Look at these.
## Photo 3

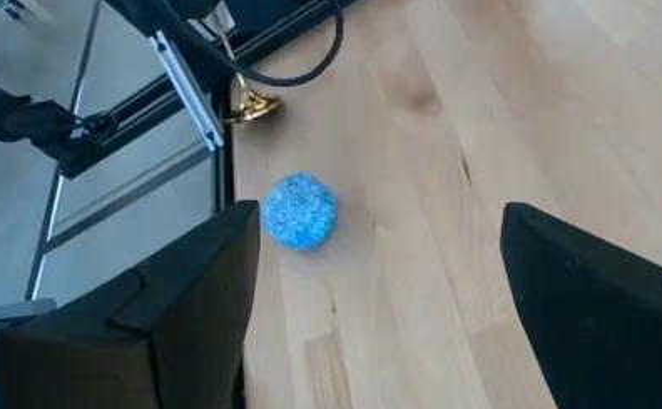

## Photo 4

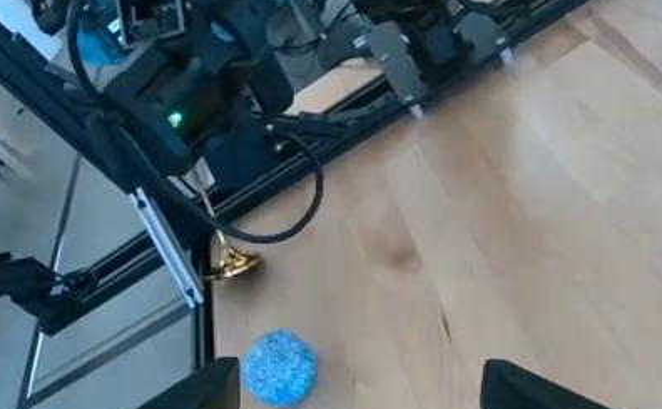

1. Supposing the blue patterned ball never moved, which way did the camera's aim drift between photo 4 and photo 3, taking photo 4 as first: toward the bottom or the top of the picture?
the bottom
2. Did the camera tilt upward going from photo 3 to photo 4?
yes
